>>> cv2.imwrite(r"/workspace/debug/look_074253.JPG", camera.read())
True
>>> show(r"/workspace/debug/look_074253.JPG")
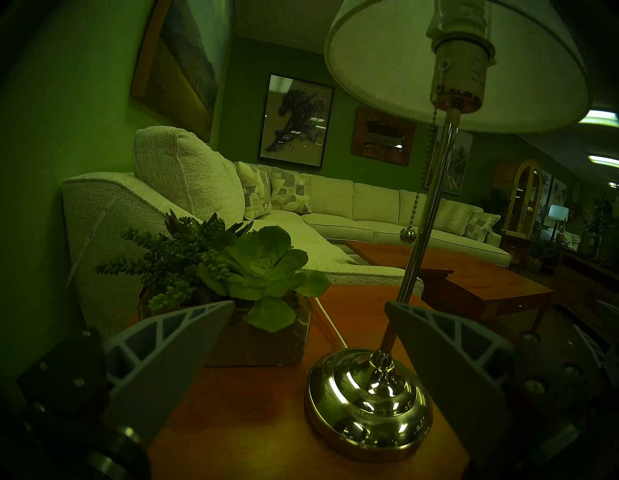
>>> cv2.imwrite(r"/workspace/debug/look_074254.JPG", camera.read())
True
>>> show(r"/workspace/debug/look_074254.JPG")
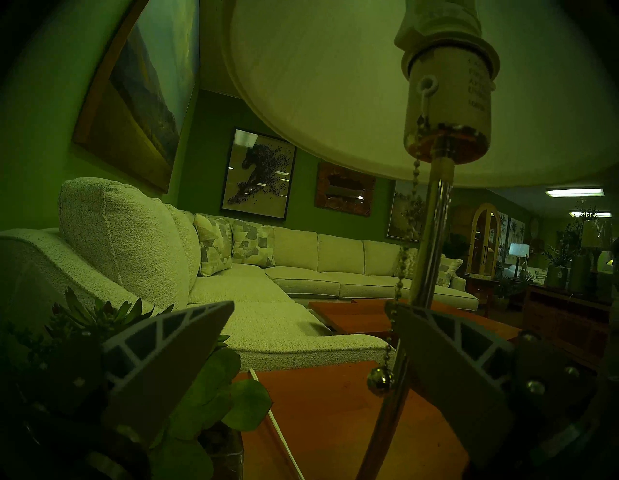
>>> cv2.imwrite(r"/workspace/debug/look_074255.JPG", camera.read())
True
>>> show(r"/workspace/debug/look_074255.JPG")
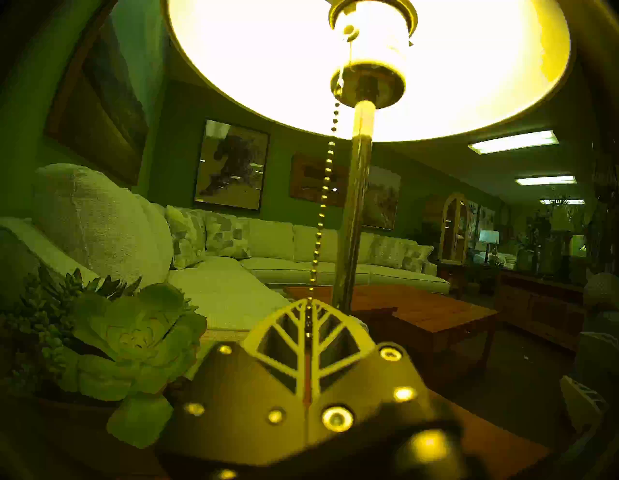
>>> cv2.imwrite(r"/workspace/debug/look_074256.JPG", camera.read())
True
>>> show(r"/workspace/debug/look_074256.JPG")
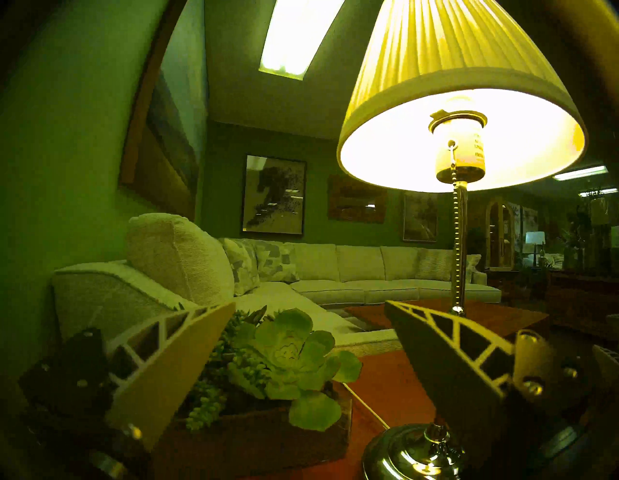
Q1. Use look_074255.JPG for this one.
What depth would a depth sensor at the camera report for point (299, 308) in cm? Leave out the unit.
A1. 10.9

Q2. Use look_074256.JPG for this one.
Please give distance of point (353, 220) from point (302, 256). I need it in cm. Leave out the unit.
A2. 96.5

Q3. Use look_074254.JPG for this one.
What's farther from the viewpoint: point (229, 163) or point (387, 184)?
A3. point (387, 184)

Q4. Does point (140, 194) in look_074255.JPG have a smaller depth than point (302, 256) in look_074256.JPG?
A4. yes

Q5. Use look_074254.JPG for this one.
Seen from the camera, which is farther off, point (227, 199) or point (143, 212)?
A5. point (227, 199)

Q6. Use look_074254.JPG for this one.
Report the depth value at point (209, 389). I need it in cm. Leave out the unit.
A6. 19.9

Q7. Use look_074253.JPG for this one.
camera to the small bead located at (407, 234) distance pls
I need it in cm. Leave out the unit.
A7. 19.7

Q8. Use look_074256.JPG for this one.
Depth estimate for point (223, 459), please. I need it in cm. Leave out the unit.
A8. 19.9

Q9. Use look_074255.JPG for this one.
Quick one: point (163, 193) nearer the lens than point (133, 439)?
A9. no

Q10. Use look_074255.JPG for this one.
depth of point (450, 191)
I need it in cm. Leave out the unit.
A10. 424.8

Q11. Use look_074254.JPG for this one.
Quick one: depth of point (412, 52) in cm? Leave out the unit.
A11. 11.2

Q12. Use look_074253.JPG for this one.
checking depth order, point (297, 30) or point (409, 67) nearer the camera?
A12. point (409, 67)

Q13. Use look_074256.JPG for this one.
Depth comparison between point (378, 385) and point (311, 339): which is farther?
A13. point (378, 385)

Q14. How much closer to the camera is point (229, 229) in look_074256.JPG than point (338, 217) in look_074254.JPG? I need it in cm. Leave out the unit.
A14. 39.1

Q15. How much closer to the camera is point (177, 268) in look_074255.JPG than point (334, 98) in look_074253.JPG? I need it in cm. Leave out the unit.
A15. 108.0

